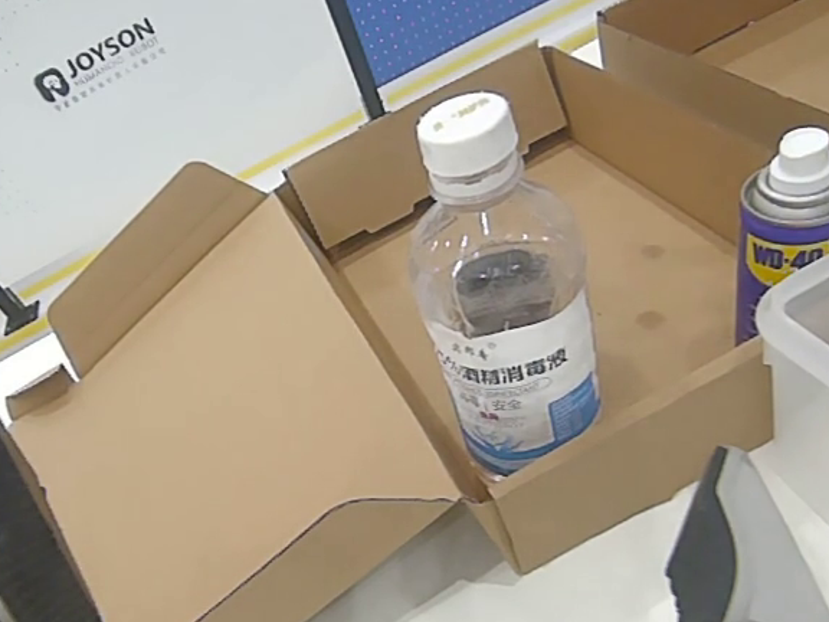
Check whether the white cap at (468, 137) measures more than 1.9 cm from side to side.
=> Yes
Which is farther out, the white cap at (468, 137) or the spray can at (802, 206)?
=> I think the spray can.
